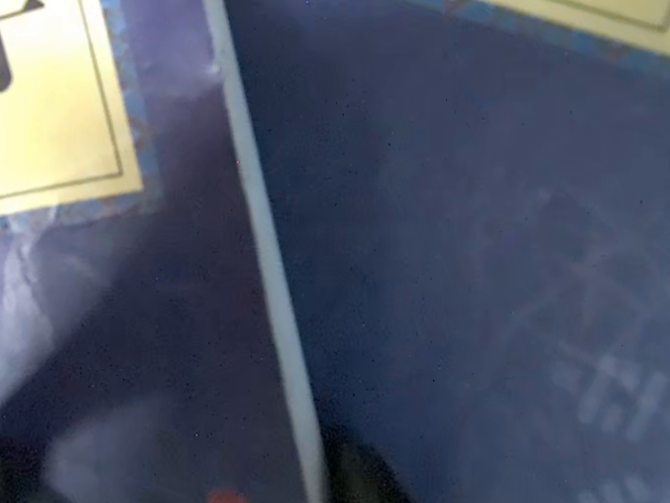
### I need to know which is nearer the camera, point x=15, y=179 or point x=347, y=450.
point x=15, y=179

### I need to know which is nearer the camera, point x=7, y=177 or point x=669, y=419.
point x=7, y=177

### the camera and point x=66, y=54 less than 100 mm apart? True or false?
true

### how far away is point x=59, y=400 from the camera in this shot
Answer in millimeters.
about 88 mm

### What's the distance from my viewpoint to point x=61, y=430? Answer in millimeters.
about 90 mm

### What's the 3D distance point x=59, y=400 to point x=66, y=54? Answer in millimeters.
about 44 mm

